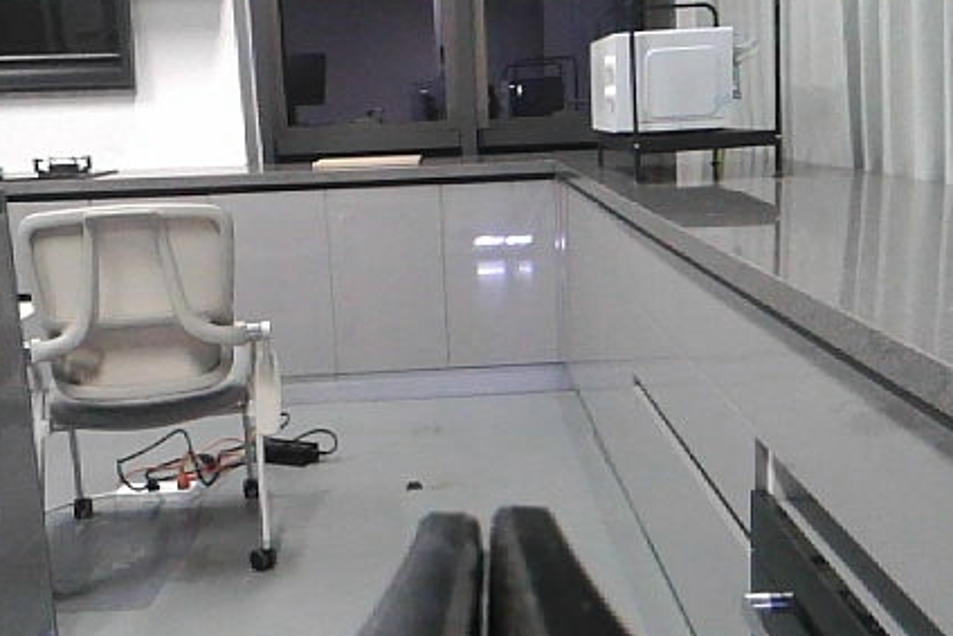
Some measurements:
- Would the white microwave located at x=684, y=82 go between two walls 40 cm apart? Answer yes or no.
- yes
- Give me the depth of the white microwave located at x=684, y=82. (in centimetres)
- The white microwave located at x=684, y=82 has a depth from the camera of 265.9 cm.
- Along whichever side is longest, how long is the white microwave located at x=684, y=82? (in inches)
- A ruler laid along the white microwave located at x=684, y=82 would read about 14.2 in.
